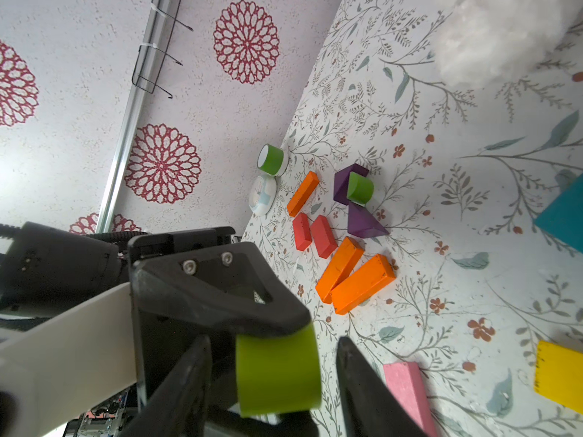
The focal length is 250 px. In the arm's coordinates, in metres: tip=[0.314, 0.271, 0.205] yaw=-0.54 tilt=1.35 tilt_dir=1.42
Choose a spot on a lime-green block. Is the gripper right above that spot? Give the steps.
Lime-green block: pixel (277, 363)
Spot straight below the gripper: (274, 352)
Offset right in the picture ≈ 0.009 m
Offset up in the picture ≈ -0.005 m
Picture right, in the arm's axes = (cos(yaw), sin(yaw)) = (cos(-0.54), sin(-0.54)) = (0.858, -0.514)
Picture up, in the arm's axes = (-sin(yaw), cos(yaw)) = (0.514, 0.858)
Move = offset right · picture right + offset up · picture up = 0.009 · (0.858, -0.514) + (-0.005) · (0.514, 0.858) = (0.005, -0.009) m
Goal = tip + move = (0.314, 0.271) + (0.005, -0.009) = (0.319, 0.262) m
Distance to move = √(0.005² + (-0.009)²) = 0.010 m
Lined up (within 0.02 m)? 0.010 < 0.02, so yes
